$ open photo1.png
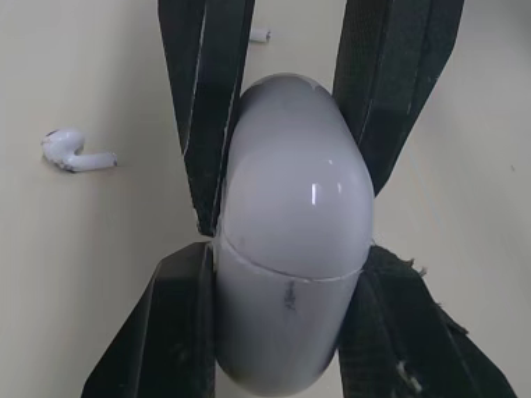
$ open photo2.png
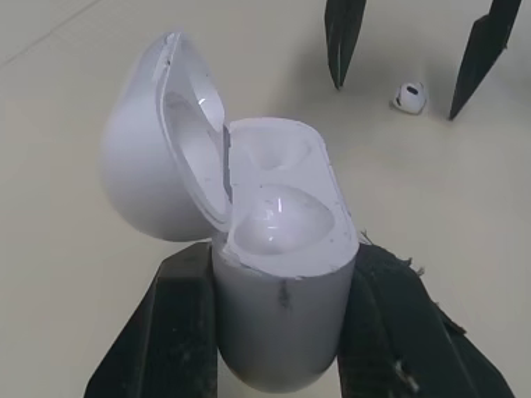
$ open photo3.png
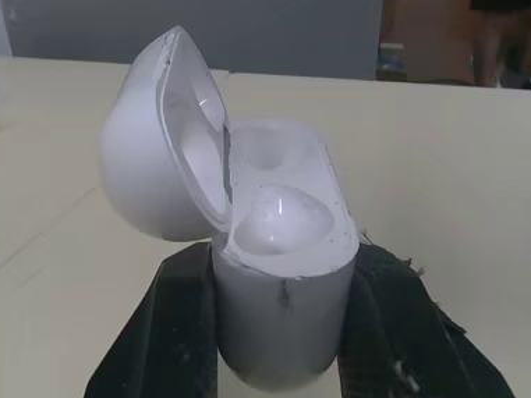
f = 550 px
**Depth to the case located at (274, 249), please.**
76 mm

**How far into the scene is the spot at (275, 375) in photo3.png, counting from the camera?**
81 mm

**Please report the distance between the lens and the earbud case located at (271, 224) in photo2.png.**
78 mm

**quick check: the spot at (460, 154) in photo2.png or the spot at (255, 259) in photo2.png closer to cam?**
the spot at (255, 259) in photo2.png

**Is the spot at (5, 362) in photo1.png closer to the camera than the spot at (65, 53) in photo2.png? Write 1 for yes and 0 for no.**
1

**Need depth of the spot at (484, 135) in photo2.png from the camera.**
307 mm

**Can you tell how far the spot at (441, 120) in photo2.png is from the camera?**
316 mm

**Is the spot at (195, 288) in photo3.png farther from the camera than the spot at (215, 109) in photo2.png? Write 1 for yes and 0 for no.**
0

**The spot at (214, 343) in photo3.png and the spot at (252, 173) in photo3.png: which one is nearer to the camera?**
the spot at (214, 343) in photo3.png

